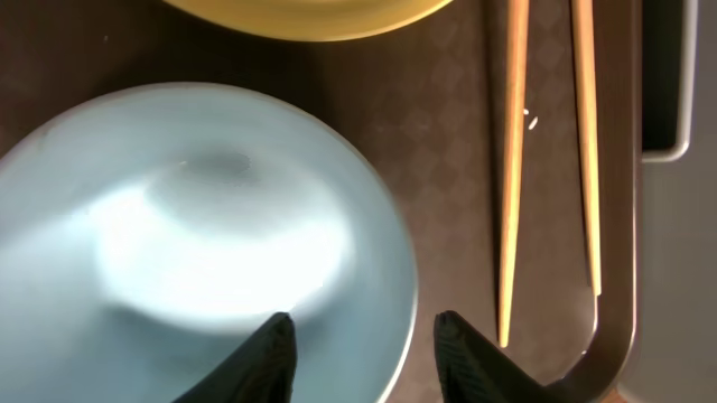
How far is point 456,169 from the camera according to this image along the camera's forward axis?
0.166 m

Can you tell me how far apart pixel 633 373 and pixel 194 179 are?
0.853ft

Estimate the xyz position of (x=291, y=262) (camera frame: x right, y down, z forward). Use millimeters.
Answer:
(-28, 24, 144)

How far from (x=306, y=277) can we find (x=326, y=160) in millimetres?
53

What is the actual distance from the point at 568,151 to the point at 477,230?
0.061 meters

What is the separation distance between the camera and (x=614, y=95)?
0.559 ft

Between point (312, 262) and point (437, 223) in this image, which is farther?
point (437, 223)

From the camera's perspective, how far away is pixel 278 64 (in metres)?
0.138

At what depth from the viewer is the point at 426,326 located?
0.589ft

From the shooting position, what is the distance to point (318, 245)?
14.3 centimetres

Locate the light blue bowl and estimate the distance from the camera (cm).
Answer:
[192, 236], 13.4 cm

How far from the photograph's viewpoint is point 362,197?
12.1 centimetres

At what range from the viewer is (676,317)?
0.594 feet

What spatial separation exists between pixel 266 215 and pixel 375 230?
4.2 cm

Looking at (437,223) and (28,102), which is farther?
(437,223)

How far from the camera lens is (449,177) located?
16.6 centimetres

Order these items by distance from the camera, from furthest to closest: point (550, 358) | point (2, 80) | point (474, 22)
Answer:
point (550, 358), point (474, 22), point (2, 80)

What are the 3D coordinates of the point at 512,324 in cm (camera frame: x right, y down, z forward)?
(8.0, 6.5, 19.3)
